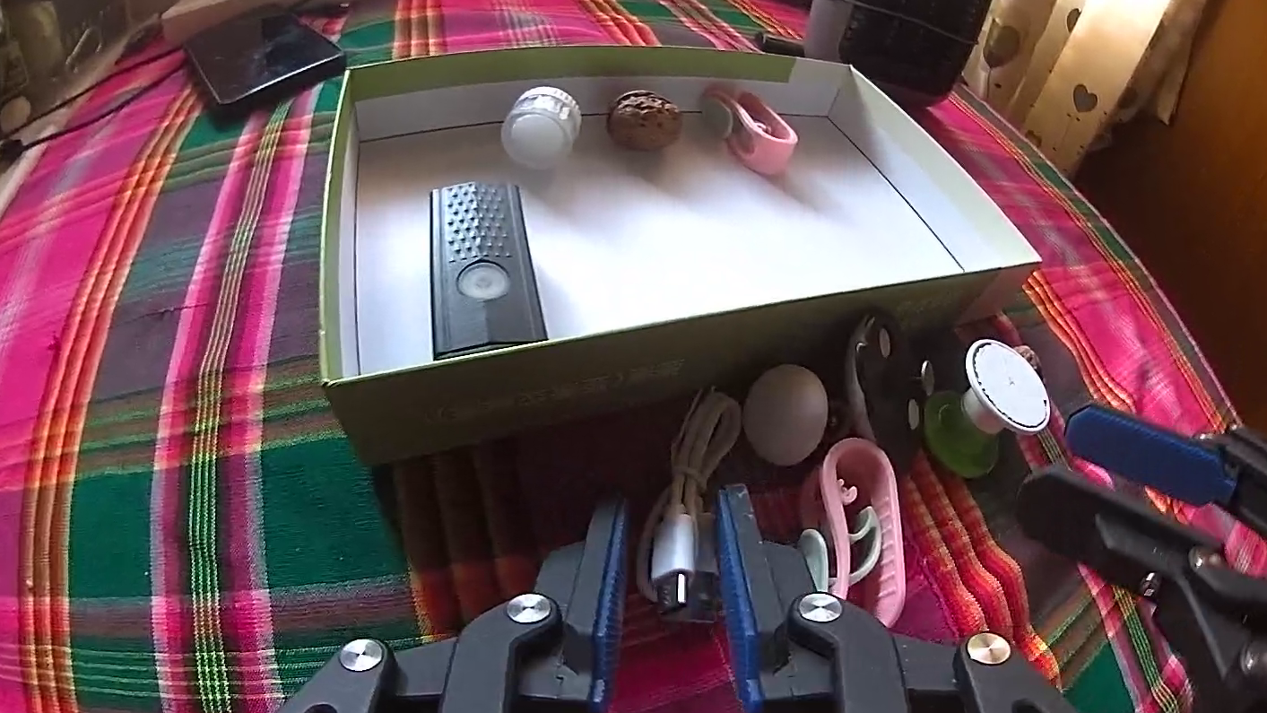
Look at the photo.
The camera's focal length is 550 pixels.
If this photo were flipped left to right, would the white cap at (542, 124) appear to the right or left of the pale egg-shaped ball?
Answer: right
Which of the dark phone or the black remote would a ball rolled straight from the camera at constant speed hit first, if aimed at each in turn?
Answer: the black remote
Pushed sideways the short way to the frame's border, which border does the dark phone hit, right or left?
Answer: left
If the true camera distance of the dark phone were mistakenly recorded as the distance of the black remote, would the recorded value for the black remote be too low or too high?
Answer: too high
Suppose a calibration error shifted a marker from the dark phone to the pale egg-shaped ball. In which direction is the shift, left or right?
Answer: right
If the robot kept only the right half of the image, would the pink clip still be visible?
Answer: yes
